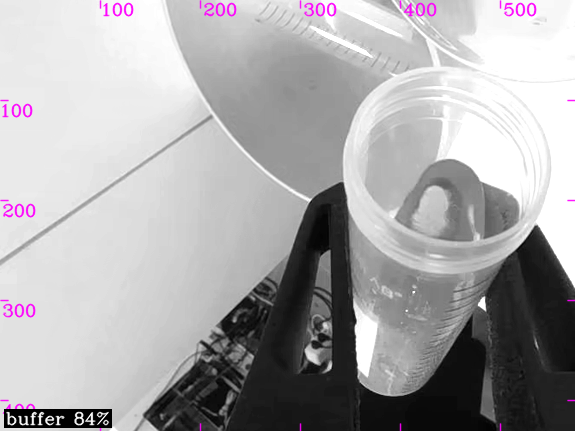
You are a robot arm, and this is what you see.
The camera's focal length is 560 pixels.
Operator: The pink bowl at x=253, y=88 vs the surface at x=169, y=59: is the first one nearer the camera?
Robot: yes
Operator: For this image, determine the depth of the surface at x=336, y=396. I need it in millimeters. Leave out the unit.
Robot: 76
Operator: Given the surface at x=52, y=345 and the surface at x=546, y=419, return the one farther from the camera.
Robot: surface at x=52, y=345
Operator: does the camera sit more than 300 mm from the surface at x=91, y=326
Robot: yes
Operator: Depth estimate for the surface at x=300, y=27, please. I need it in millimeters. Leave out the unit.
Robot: 261
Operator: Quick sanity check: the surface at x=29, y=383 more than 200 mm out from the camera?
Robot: yes
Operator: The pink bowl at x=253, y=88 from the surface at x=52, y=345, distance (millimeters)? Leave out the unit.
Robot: 296
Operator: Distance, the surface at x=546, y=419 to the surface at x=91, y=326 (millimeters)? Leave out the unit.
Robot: 483
